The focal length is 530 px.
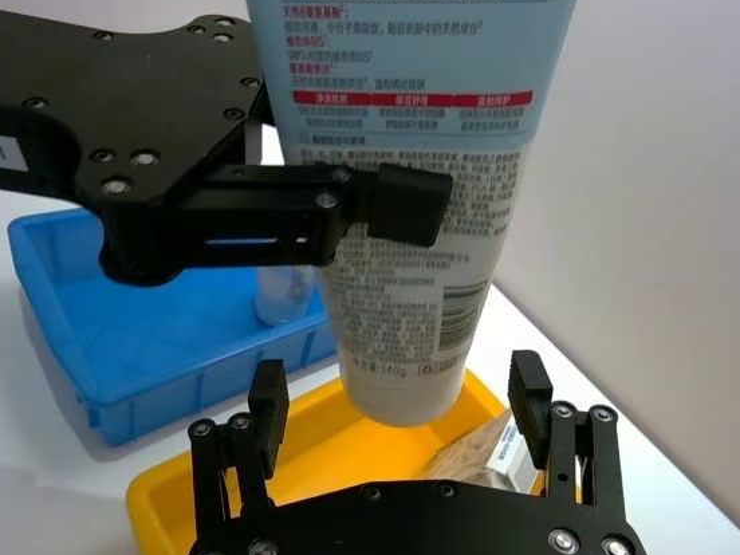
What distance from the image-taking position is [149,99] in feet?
0.389

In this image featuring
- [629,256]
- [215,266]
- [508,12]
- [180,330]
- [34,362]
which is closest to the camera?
[508,12]

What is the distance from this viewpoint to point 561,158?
499 millimetres

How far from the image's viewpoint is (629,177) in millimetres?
452

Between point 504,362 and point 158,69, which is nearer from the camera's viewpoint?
point 158,69

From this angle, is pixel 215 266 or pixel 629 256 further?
pixel 629 256

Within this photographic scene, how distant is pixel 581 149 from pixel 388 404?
0.387 m

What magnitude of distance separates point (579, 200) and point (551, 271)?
0.082m

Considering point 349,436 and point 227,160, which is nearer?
point 227,160

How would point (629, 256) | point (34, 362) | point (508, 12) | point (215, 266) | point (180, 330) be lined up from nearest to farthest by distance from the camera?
1. point (508, 12)
2. point (215, 266)
3. point (34, 362)
4. point (180, 330)
5. point (629, 256)

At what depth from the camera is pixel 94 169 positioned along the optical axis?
10.3 cm

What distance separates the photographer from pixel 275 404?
0.166m

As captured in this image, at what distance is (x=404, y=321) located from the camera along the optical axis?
0.499 ft

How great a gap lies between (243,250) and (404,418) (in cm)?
9.8

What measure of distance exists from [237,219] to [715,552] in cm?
49.3

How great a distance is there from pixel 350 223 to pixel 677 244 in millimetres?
407

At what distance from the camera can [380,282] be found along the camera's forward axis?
144 mm

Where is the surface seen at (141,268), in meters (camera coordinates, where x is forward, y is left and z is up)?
(0.112, 0.048, 0.002)

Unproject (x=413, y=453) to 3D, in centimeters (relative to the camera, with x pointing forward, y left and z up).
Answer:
(40.8, -3.4, -13.8)

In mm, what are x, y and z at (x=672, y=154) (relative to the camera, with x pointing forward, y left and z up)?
(419, -242, 98)

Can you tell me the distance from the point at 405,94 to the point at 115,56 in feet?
0.241

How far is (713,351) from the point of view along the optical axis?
1.422 feet

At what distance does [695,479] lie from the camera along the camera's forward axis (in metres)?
0.471
